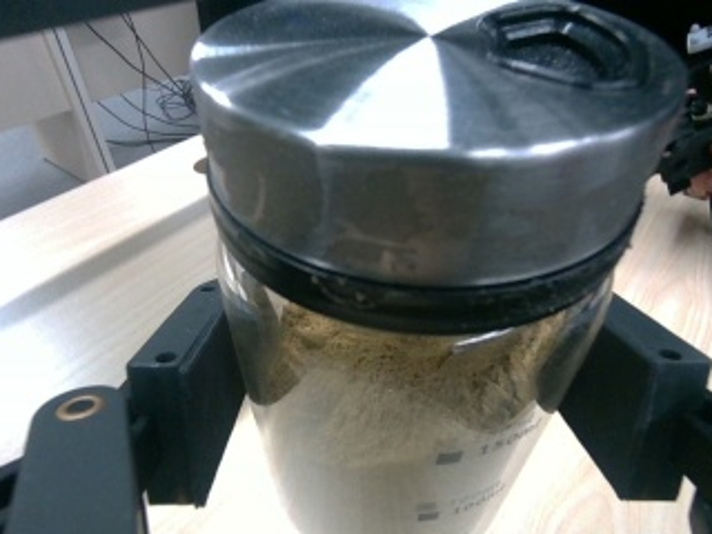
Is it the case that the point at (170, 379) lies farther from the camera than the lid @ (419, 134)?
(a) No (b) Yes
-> (b) Yes
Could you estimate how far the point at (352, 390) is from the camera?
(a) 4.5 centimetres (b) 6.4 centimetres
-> (b) 6.4 centimetres
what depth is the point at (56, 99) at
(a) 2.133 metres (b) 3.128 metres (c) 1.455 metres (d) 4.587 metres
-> (c) 1.455 metres
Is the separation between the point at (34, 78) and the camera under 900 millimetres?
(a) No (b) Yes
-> (a) No
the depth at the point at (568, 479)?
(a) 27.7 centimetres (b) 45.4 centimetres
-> (a) 27.7 centimetres
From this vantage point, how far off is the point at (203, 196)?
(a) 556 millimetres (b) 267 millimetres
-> (a) 556 millimetres
